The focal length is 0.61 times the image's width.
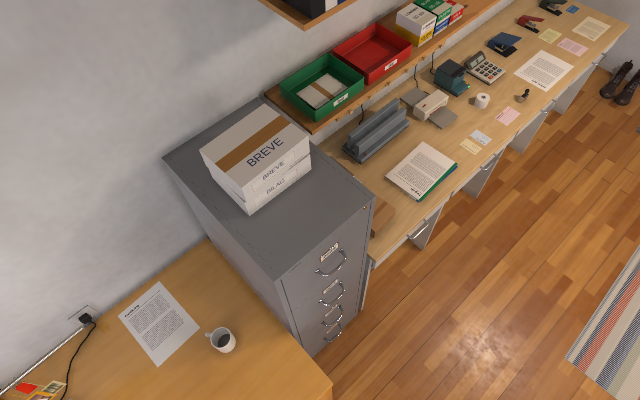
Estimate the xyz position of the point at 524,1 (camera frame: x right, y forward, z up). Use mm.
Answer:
(1356, 2638, 1316)

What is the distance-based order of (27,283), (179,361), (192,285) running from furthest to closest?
(192,285), (179,361), (27,283)

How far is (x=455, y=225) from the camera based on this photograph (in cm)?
267.2

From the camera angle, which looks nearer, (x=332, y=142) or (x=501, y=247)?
(x=332, y=142)

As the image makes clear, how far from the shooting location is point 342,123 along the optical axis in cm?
209.3

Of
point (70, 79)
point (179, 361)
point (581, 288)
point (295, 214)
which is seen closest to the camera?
point (70, 79)

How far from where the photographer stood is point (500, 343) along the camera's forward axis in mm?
2265

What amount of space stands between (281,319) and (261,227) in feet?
1.895

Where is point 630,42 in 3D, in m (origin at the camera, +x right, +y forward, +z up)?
(2.467, 3.160, 1.251)

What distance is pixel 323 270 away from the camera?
1.366m

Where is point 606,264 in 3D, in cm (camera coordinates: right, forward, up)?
(179.5, 249.2, -40.4)

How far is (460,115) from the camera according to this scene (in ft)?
6.964

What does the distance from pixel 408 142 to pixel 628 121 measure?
7.366 feet

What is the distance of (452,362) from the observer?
222.0cm

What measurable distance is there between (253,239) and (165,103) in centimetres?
51.1

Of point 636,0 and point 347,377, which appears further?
point 636,0

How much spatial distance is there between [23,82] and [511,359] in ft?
8.117

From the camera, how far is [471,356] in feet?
7.327

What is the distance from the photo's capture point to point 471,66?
7.417 ft

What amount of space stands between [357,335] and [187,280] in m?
1.072

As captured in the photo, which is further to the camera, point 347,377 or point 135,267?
point 347,377

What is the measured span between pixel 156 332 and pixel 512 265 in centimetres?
208.3

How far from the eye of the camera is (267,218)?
48.39 inches
